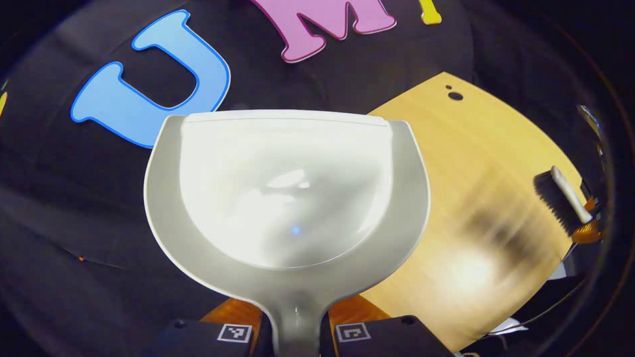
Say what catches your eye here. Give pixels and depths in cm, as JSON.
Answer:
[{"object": "white dustpan", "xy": [285, 189], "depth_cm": 13.2}]

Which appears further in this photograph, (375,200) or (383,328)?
(375,200)

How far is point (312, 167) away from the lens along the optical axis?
0.452ft

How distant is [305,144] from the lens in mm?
139

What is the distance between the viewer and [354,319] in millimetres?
77

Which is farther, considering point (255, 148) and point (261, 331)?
point (255, 148)

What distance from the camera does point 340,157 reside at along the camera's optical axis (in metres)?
0.142

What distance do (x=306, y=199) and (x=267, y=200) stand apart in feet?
0.080

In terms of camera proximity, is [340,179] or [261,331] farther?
[340,179]

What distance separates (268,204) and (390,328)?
10.3 centimetres

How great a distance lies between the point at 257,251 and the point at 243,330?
0.214 feet

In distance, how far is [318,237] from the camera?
12.9 cm

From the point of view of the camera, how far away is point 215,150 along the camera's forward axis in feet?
0.426

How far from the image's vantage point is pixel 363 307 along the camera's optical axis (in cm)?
8.8

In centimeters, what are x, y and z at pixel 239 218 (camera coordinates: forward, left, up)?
(12.4, 4.8, -2.8)

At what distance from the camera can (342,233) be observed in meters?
0.132

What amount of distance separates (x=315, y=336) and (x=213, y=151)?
0.139 meters

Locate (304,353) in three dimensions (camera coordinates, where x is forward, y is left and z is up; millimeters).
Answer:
(69, 3, -94)
